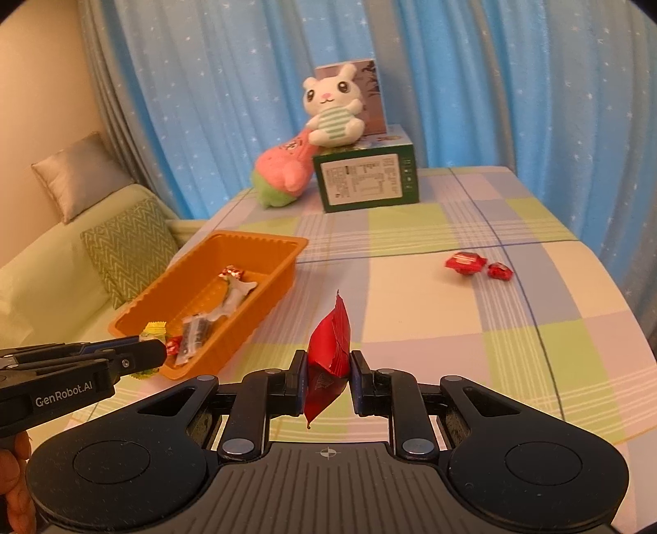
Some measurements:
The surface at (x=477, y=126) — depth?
727 mm

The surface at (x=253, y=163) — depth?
1097 mm

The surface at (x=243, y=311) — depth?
349 mm

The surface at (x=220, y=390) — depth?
87 mm

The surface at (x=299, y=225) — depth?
627 mm

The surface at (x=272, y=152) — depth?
688 mm

